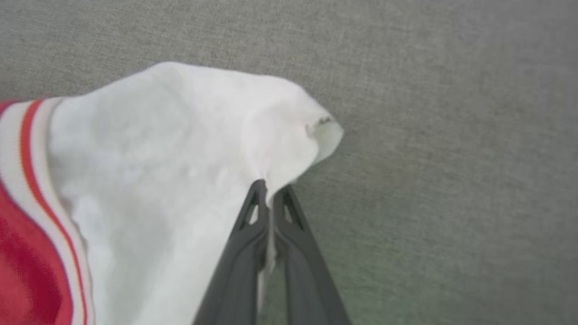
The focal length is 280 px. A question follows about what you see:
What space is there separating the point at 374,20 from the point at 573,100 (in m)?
0.096

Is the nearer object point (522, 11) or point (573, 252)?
point (573, 252)

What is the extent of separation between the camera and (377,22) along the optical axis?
5.28 inches

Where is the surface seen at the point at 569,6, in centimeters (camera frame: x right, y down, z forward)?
(13.7, -7.6, 13.9)

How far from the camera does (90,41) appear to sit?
13.2 centimetres

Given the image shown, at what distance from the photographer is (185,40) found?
132mm

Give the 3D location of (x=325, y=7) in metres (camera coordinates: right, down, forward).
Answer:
(0.017, -0.074, 0.135)

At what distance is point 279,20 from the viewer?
0.134 m

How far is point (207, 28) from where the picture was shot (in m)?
0.133

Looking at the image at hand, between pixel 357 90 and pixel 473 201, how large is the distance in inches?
2.62

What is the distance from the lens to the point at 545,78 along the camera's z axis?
0.426 ft

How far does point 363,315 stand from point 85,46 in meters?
0.179

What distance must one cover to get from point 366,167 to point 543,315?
92 millimetres

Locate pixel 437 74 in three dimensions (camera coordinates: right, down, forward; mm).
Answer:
(66, -39, 129)

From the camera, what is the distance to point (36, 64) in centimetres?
12.9

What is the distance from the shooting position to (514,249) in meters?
0.115

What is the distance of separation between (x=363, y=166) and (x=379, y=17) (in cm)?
7.2

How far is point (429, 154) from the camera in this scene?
12.2 centimetres

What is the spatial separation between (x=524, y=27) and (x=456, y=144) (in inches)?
2.72
